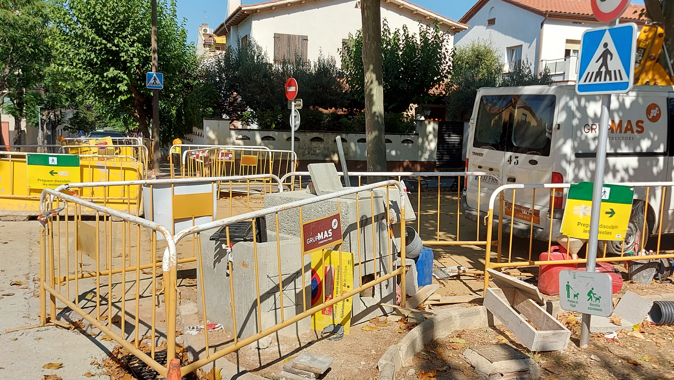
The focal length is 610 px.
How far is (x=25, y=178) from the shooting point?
449 inches

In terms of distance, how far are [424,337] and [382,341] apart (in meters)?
0.38

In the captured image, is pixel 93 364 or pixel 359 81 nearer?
pixel 93 364

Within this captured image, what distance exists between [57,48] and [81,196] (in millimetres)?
14574

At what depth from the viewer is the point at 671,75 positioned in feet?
31.8

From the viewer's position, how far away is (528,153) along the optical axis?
7812 millimetres

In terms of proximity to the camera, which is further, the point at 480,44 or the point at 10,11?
the point at 480,44

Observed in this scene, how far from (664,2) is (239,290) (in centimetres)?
1133

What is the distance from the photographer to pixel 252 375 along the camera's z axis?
436 centimetres

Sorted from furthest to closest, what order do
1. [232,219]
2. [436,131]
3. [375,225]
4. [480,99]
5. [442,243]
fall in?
[436,131] → [480,99] → [442,243] → [375,225] → [232,219]

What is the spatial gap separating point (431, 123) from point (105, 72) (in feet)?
37.6

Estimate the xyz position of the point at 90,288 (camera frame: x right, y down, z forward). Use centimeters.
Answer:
(-273, 110, 685)

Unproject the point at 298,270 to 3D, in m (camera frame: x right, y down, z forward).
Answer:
(-0.32, 0.68, 5.16)

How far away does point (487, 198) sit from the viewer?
8.60 metres

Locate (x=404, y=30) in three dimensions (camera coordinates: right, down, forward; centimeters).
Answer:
(257, -606, 2364)

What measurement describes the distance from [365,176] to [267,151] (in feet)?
26.3

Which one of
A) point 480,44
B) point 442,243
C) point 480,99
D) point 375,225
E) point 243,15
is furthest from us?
point 480,44

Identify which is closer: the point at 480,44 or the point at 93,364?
the point at 93,364

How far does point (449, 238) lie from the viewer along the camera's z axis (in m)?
9.69

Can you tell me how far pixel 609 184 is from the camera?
19.8 feet

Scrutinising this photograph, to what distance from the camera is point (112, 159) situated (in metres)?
12.2

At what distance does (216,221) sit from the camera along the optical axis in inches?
161

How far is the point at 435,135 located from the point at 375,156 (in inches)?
346
